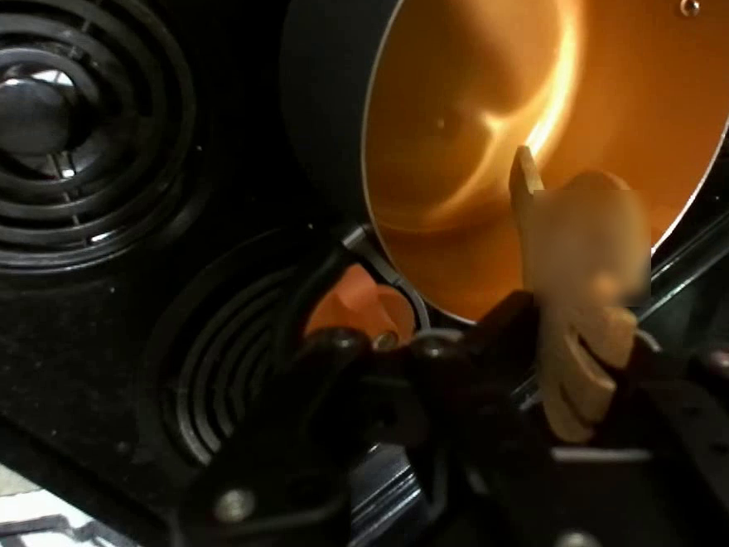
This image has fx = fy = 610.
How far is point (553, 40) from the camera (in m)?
0.418
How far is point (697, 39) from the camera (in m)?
0.343
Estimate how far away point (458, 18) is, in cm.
38.0
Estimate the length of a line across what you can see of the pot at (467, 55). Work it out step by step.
Real span ≈ 24.0 cm
Edge pixels: (290, 135), (722, 135)
Apparent span = 722 - 290 = 432 px
